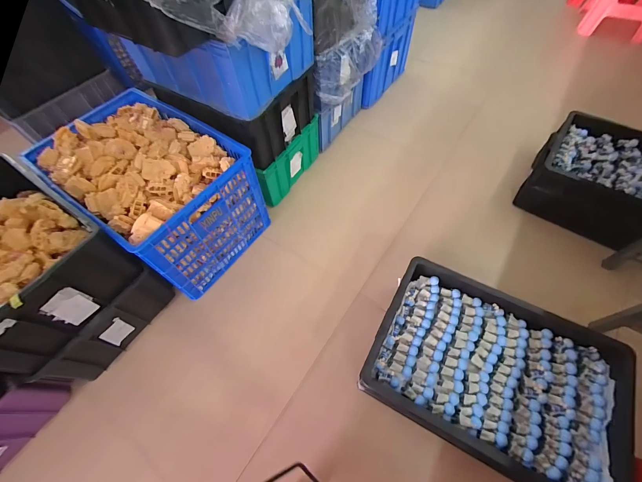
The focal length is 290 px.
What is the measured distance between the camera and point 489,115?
154.9 cm

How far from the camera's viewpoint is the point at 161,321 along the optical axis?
1085mm

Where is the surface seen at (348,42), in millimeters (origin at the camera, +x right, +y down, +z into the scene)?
(109, -785, 1154)

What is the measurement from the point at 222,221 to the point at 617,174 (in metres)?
1.434

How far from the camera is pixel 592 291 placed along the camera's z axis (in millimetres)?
1019

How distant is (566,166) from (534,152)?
0.317 metres

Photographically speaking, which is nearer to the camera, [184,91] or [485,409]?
[485,409]

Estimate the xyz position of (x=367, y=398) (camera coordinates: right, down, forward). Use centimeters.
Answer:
(14.9, 50.7, 94.1)

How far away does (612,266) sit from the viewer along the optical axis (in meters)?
1.052

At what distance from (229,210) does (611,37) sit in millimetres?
2614

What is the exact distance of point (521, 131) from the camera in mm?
1457

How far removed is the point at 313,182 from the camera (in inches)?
55.72

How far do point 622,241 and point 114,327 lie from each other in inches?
71.54

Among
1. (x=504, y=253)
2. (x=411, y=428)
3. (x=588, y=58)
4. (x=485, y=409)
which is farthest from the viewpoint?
(x=588, y=58)

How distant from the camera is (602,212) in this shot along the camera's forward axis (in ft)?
3.533

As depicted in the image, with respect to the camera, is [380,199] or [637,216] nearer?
[637,216]

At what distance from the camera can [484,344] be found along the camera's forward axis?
0.818 metres

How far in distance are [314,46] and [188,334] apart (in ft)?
3.840

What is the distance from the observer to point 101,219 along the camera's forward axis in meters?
0.897

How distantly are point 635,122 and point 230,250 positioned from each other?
6.803 ft

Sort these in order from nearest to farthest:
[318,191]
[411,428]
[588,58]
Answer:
[411,428]
[318,191]
[588,58]

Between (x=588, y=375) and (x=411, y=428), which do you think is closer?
(x=588, y=375)

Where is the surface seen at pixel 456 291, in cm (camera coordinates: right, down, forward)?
(41.7, 15.4, 89.7)
